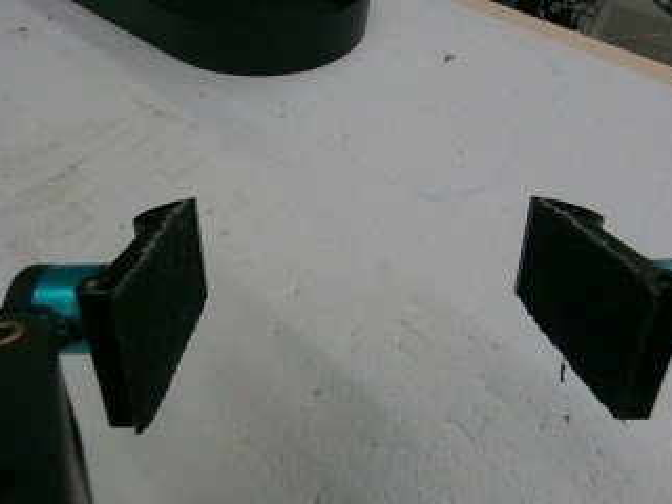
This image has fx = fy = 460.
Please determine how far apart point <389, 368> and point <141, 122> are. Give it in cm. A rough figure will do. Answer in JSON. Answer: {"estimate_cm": 18}
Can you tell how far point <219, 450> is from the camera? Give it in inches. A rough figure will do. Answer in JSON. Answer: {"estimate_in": 6}
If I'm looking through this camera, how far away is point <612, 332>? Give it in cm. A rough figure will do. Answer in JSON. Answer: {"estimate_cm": 8}
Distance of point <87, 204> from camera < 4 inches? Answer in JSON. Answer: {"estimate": false}
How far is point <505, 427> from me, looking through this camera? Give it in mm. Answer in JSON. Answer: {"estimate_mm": 153}
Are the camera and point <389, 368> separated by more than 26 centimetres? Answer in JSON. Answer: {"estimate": false}
